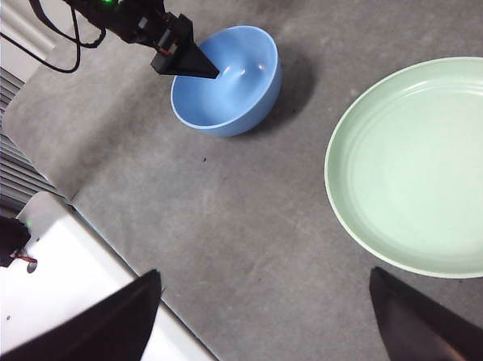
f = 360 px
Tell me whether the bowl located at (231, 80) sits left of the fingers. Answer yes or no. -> Yes
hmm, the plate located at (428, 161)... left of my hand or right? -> Right
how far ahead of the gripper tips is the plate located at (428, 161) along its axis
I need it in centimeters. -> 21.2 centimeters
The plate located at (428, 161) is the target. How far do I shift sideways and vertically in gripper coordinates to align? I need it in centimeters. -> 14.6 centimeters to the right, 2.1 centimeters down
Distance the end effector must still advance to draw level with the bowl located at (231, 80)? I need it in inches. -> 14.8 inches
